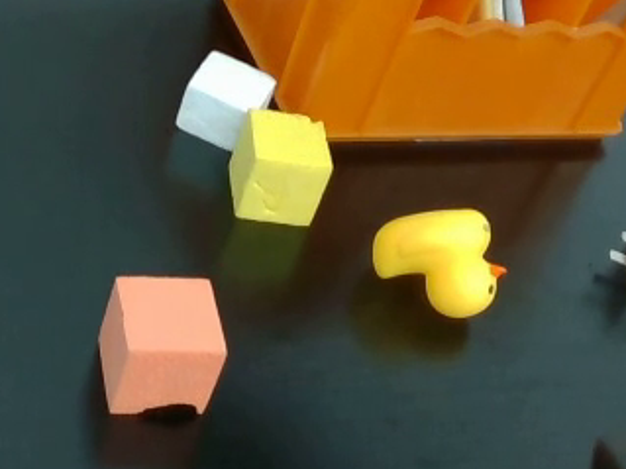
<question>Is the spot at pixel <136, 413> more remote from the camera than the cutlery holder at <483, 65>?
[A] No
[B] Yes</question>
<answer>[A] No</answer>
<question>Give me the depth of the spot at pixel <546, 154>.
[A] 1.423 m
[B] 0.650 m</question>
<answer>[B] 0.650 m</answer>
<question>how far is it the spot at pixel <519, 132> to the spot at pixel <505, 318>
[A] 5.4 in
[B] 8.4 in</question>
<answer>[A] 5.4 in</answer>
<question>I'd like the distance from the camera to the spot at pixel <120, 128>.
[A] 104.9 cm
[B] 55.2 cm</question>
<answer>[B] 55.2 cm</answer>
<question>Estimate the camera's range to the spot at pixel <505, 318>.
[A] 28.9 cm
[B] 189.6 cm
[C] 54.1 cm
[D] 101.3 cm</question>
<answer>[C] 54.1 cm</answer>
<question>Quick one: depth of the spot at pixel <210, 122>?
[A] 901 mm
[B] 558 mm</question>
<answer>[B] 558 mm</answer>
